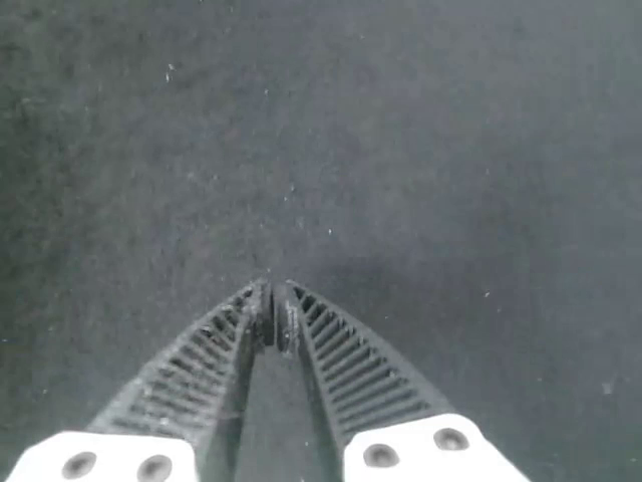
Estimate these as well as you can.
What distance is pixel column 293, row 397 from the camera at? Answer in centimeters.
15.9 cm
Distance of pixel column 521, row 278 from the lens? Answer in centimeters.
18.0 cm
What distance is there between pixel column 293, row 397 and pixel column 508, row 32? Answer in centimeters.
18.5 cm
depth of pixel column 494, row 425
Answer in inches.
6.5 in
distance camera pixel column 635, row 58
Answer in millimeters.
213 mm
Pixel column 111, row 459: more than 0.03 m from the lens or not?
Yes
